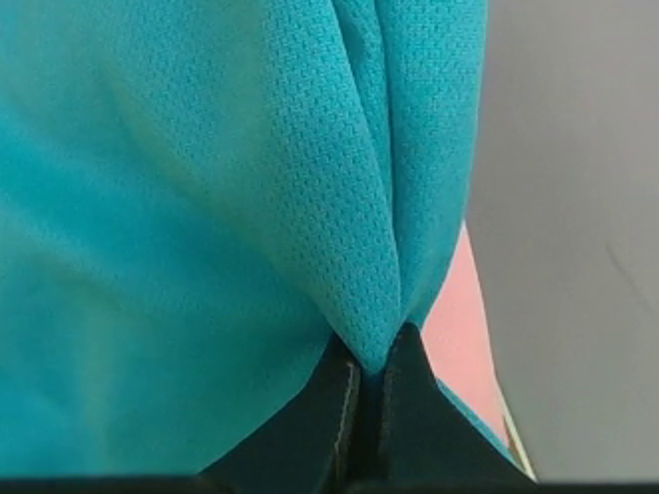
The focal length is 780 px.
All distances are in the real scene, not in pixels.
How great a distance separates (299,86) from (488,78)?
1.002 feet

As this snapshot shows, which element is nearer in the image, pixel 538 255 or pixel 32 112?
pixel 32 112

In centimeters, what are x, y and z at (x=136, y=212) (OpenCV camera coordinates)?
(-3.8, -0.7, 16.2)

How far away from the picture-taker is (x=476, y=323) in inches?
14.07

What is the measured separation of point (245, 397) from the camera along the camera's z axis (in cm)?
15.4

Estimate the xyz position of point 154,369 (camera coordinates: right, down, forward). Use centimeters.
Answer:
(-3.5, 2.5, 16.4)

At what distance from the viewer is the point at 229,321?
151mm

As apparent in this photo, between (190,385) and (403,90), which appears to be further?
(190,385)

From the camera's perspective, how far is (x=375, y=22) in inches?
4.96

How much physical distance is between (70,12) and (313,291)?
83mm

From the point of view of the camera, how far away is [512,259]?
1.406 ft

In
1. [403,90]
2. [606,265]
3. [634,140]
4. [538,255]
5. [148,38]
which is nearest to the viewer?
[403,90]

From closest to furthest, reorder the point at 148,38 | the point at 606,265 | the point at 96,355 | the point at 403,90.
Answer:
the point at 403,90 → the point at 148,38 → the point at 96,355 → the point at 606,265

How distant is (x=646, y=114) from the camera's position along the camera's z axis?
33.1 cm

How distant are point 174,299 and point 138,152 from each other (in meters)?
0.030

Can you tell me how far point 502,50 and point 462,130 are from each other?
283 millimetres

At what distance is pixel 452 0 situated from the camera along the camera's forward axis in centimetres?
12.6

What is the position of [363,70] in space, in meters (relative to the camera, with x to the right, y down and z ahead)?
(0.006, -0.028, 0.125)

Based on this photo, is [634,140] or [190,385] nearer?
[190,385]

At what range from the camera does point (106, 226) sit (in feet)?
0.544

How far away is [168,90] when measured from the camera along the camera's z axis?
5.79 inches

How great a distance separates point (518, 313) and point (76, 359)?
0.305 m

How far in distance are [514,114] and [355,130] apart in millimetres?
297
